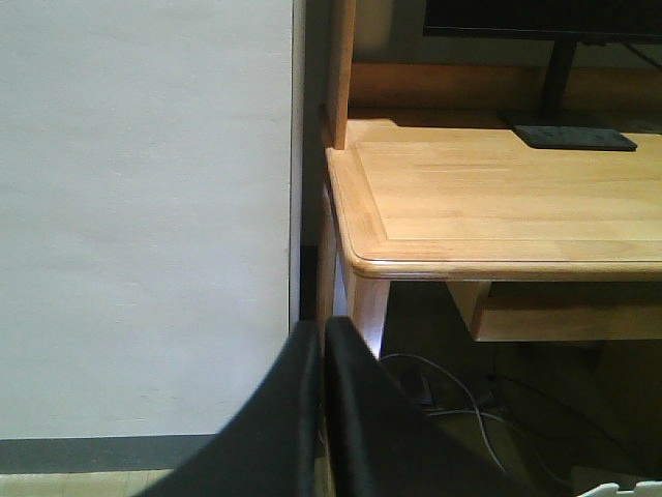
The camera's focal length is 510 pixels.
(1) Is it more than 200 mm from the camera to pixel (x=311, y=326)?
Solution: No
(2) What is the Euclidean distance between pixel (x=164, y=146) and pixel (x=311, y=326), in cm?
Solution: 67.3 cm
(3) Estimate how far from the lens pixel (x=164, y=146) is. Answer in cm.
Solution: 73.4 cm
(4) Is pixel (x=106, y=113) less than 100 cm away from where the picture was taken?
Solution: Yes
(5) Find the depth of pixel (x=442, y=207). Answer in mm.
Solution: 613 mm
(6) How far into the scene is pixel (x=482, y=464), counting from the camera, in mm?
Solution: 65 mm
